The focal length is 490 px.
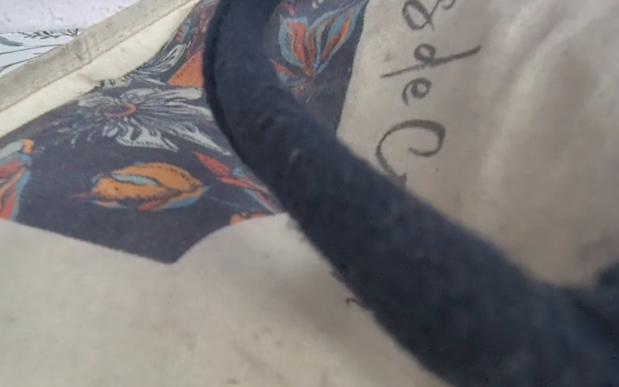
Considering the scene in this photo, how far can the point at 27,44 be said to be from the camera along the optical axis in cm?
41.3

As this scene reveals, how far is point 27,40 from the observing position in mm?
420

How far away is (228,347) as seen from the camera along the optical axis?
0.081m

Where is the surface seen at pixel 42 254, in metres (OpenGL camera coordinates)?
(-0.056, -0.012, -0.095)

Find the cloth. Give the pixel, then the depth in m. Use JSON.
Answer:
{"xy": [106, 374], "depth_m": 0.078}

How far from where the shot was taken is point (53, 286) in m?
0.089

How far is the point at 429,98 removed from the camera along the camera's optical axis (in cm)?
9.7

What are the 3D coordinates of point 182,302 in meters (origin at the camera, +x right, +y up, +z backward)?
(-0.024, -0.019, -0.087)

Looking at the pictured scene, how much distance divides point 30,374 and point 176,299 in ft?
0.094

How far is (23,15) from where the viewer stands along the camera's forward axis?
44.5 centimetres

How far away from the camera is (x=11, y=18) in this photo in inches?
17.36

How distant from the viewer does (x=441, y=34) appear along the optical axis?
10.0 centimetres
